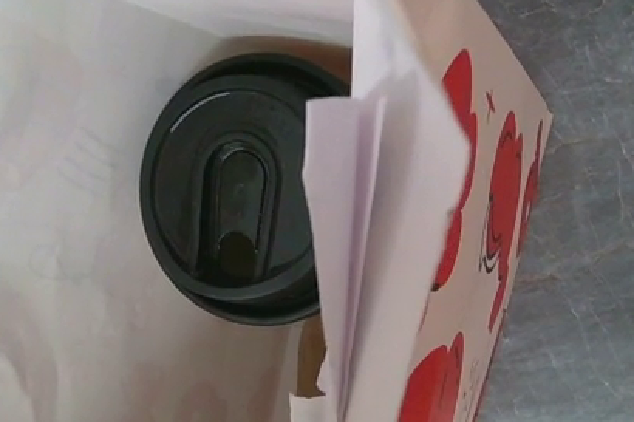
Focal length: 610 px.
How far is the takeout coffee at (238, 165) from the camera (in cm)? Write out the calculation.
Real size ~ 8.6 cm
Edges: (219, 314), (254, 54)
Apparent size = sqrt((254 - 219)**2 + (314 - 54)**2) = 262 px
Distance from the camera = focal length * real size / apparent size = 610 * 8.6 / 262 = 20.0 cm
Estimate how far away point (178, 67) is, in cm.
20.8
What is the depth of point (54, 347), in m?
0.204
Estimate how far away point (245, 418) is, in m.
0.269
